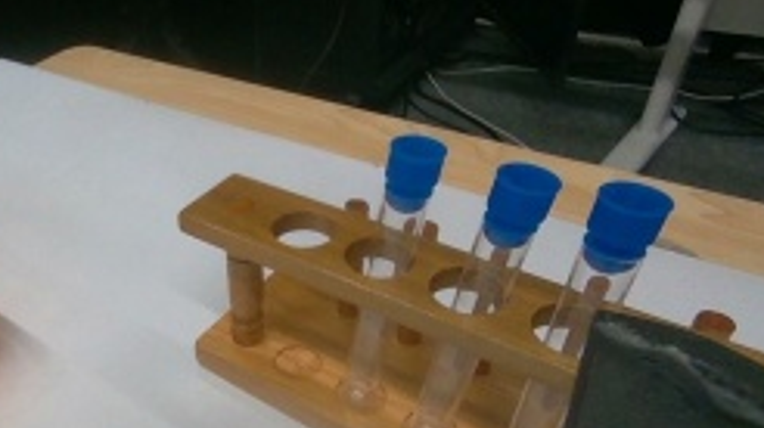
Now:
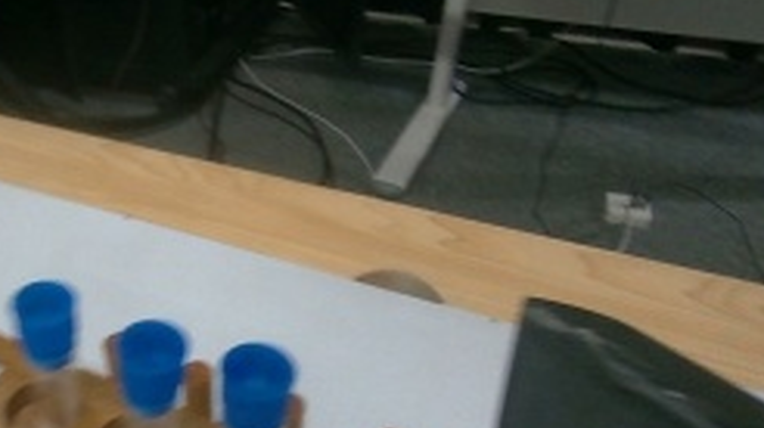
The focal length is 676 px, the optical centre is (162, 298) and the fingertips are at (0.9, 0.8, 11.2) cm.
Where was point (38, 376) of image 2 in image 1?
[387, 223]
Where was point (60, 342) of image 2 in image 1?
[425, 184]
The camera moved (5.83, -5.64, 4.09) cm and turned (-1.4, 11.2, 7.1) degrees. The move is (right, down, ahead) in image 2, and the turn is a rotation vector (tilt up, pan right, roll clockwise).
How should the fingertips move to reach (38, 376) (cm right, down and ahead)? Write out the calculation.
Match in image 1: (387, 223)
Lens distortion: small
Corrected for the turn = (387, 223) rotated by (1.4, -11.2, -7.1) degrees = (237, 192)
Parallax in x = 237 − 38 = 199 px
Pixels from centre = 237 − 162 = 75 px
Depth = (focal length × move right − pixels from centre × move ahead) / parallax = (676 × 5.83 − 75 × 4.09) / 199 = (3941.08 − 306.75) / 199 = 3634.33 / 199 = 18.3 cm
Right of the camera = (x − centre x) × depth / focal length = (38 − 162) × 18.3 / 676 = -3.4 cm
Down from the camera = (y − centre y) × depth / focal length = (376 − 298) × 18.3 / 676 = 2.1 cm
From the fingertips = (right, down, depth) − fingertips = (-3.4, 2.1, 18.3) − (0.9, 0.8, 11.2) = (-4.3, 1.3, 7.1) cm
If I closed now, would that point be between the fingertips? no
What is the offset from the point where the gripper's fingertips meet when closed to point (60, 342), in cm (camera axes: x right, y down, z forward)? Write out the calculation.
Match in image 1: (425, 184)
Lens distortion: small
Corrected for the turn = (425, 184) rotated by (1.4, -11.2, -7.1) degrees = (267, 151)
Parallax in x = 267 − 60 = 207 px
Pixels from centre = 267 − 162 = 105 px
Depth = (focal length × move right − pixels from centre × move ahead) / parallax = (676 × 5.83 − 105 × 4.09) / 207 = (3941.08 − 429.45) / 207 = 3511.63 / 207 = 17.0 cm
Right of the camera = (x − centre x) × depth / focal length = (60 − 162) × 17.0 / 676 = -2.6 cm
Down from the camera = (y − centre y) × depth / focal length = (342 − 298) × 17.0 / 676 = 1.1 cm
From the fingertips = (right, down, depth) − fingertips = (-2.6, 1.1, 17.0) − (0.9, 0.8, 11.2) = (-3.5, 0.3, 5.8) cm
If I closed now, would that point be between the fingertips? no
